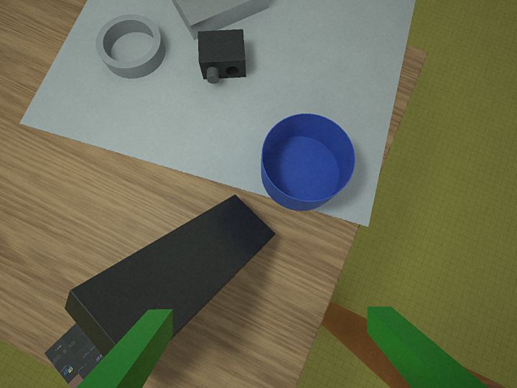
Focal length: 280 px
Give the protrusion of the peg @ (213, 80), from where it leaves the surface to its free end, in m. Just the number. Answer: 0.016
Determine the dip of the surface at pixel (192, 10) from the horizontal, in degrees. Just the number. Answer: 0
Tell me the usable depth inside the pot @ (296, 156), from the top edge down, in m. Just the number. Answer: 0.063
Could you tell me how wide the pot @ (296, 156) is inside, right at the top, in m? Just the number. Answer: 0.112
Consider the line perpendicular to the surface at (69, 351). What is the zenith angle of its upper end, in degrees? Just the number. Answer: 0
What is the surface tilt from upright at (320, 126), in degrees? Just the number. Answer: 0
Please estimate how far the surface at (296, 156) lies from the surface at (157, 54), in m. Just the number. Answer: 0.261
